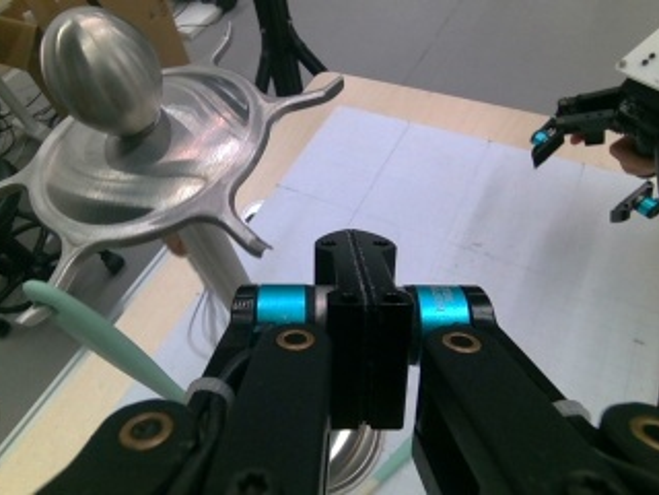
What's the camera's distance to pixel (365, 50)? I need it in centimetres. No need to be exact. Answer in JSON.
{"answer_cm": 187}
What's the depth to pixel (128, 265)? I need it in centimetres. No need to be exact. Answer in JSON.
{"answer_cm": 139}
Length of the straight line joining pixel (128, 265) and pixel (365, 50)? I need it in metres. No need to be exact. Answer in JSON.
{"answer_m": 1.28}
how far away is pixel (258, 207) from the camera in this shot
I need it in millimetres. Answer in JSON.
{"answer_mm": 650}
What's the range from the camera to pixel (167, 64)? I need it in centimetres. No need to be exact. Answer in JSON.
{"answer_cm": 177}
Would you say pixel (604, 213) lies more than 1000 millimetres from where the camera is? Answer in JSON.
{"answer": false}
